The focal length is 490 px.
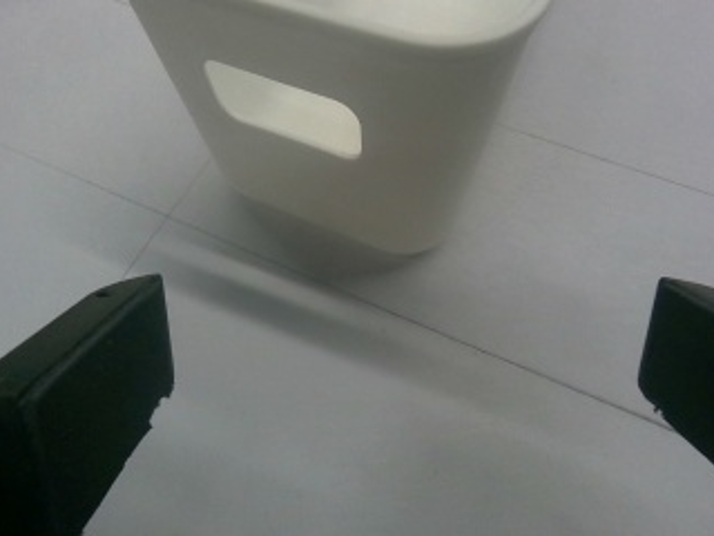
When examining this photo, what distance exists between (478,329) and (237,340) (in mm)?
81

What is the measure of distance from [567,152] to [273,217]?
0.120 metres

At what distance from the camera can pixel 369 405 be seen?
152 millimetres

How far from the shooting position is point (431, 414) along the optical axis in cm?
15.1

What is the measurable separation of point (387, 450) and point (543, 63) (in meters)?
0.178

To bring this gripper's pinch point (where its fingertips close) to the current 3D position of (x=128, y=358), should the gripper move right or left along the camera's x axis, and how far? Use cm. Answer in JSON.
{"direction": "left", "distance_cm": 4.5}

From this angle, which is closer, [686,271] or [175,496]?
[175,496]

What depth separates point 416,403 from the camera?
0.500 feet

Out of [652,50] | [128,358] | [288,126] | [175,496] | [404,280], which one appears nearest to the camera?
[128,358]

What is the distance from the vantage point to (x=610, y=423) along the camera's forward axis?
14.9 centimetres

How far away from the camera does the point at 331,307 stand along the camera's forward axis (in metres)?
0.166

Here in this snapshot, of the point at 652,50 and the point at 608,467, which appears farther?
the point at 652,50

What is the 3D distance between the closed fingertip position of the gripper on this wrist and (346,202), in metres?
0.045

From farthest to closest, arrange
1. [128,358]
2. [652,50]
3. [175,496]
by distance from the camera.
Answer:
[652,50], [175,496], [128,358]

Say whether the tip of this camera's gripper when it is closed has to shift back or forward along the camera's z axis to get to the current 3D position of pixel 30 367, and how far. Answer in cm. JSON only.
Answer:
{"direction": "back", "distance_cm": 5.2}

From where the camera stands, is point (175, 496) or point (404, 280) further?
point (404, 280)

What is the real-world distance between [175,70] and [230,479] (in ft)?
0.379

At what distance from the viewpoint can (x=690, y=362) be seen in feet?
0.269

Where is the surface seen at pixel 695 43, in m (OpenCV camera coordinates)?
(0.155, -0.103, 0.220)

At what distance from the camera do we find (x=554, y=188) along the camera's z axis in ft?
0.613

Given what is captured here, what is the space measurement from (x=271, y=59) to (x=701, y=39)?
223 mm

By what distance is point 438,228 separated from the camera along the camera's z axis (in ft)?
0.512

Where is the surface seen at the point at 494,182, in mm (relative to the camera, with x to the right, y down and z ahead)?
(53, -33, 188)

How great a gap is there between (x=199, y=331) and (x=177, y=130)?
0.089 m

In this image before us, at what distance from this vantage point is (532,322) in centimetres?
16.4

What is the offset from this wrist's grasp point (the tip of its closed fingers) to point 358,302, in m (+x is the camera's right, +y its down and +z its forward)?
(-0.009, 0.005, 0.055)

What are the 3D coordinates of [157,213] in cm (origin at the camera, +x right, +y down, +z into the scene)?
(-7.5, -2.1, 18.3)
